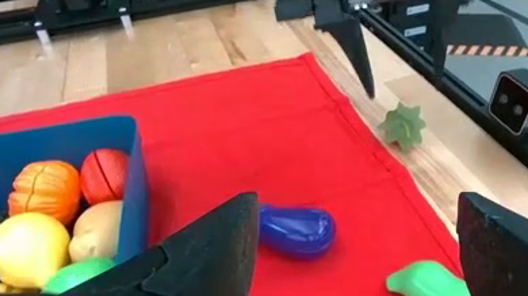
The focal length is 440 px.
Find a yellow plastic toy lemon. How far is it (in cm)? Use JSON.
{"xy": [27, 243], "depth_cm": 26.0}
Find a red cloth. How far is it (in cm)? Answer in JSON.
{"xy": [253, 129], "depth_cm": 41.4}
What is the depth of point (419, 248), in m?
0.299
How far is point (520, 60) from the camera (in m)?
2.168
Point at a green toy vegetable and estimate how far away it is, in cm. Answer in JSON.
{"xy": [404, 125], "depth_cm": 37.4}
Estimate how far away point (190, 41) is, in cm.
57.2
